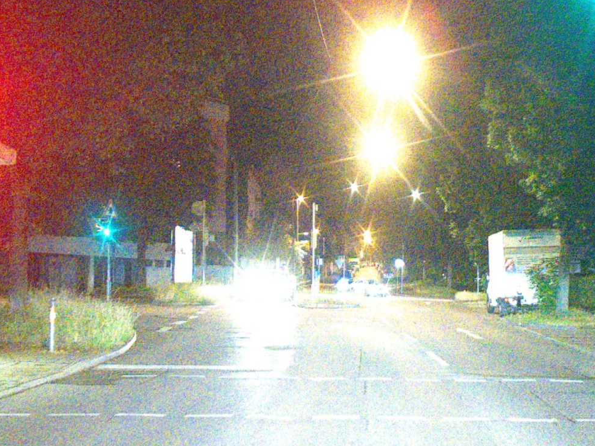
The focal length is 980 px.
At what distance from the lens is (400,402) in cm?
1141

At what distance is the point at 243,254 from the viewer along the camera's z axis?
74199mm

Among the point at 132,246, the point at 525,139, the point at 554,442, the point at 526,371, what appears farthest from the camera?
the point at 132,246

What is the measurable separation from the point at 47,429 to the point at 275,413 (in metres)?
2.38

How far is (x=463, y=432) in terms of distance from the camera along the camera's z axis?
9.29 meters

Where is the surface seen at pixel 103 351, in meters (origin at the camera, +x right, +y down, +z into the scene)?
(-3.35, 2.12, 17.33)

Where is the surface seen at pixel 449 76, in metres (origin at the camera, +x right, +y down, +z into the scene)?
(7.17, -6.57, 45.98)

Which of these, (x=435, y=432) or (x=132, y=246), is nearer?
(x=435, y=432)

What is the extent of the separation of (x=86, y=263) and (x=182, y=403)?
5658 cm

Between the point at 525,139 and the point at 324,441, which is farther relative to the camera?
the point at 525,139

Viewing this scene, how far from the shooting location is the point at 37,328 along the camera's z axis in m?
19.0

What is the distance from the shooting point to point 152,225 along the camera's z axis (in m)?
52.3

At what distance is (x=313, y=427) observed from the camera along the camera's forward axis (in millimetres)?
9684

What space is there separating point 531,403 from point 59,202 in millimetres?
38884

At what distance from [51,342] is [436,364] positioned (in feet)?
23.5

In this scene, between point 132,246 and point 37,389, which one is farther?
point 132,246

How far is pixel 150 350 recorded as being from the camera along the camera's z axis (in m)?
18.9

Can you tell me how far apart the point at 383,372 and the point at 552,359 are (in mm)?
4257

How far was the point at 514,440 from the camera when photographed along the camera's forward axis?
887 centimetres

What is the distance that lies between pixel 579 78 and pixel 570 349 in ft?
34.5

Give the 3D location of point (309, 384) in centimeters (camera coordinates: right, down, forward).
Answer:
(15, 212, 1346)

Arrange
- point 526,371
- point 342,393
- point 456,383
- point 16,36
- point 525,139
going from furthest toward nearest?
point 525,139 > point 16,36 > point 526,371 > point 456,383 > point 342,393

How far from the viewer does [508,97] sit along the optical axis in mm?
32768
